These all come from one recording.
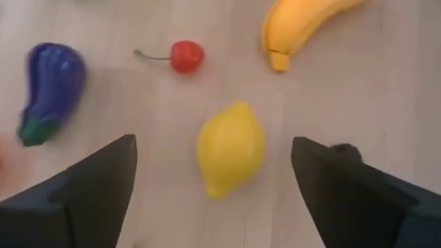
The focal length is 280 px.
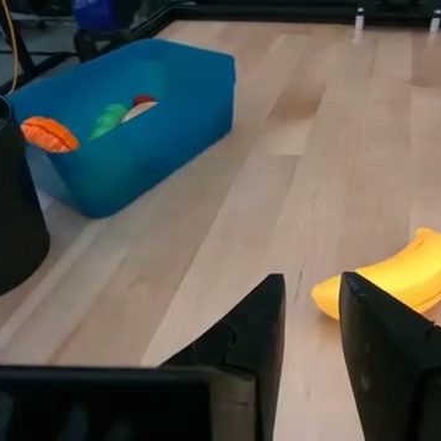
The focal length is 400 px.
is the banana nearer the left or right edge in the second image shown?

right

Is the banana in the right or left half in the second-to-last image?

right

